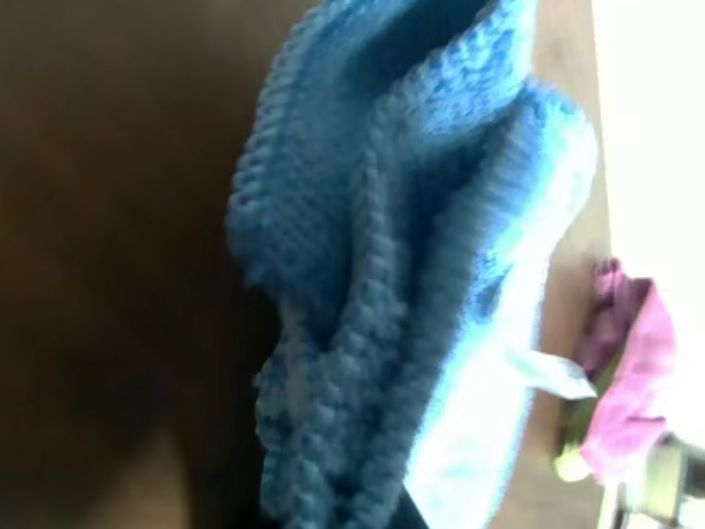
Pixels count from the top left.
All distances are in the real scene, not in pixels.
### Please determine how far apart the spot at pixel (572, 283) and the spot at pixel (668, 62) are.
7.0 inches

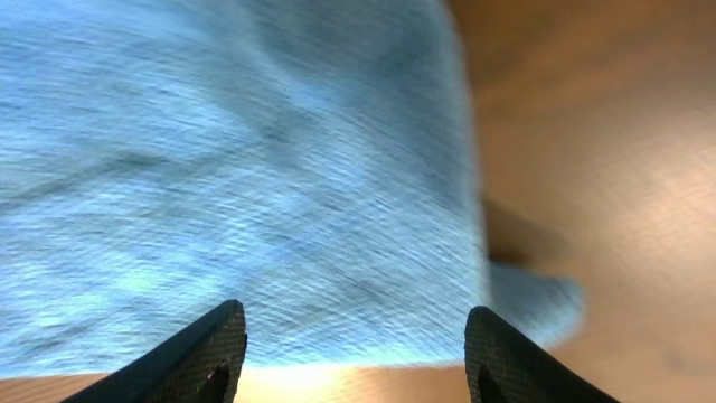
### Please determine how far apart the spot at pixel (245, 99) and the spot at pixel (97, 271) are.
3.7 inches

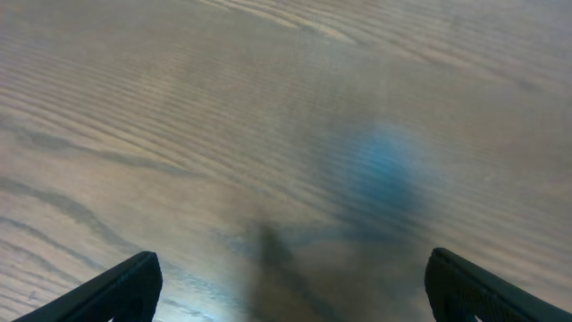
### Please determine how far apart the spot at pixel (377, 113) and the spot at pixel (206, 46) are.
6.9 inches

